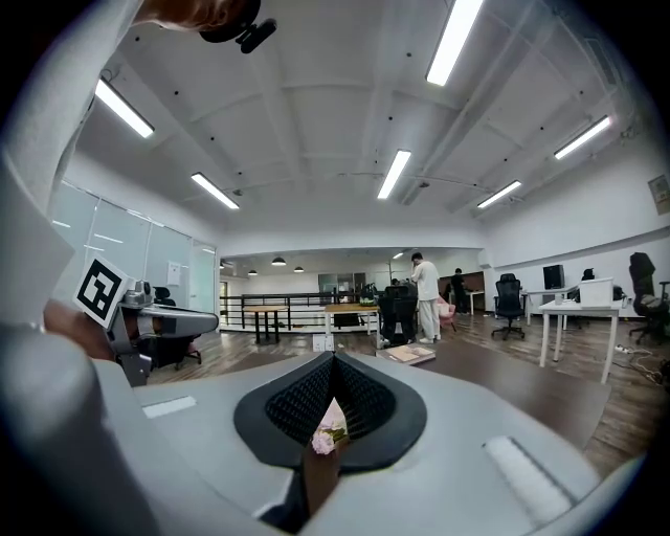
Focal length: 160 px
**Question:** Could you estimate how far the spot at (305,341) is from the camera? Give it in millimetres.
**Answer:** 3157

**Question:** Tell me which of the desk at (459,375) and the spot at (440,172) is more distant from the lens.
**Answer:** spot at (440,172)

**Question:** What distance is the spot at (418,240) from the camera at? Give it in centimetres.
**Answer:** 384.4

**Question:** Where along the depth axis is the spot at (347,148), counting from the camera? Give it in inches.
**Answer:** 99.4

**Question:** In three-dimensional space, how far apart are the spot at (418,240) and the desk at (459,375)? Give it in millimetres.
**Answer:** 4025

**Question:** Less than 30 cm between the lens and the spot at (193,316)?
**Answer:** Yes

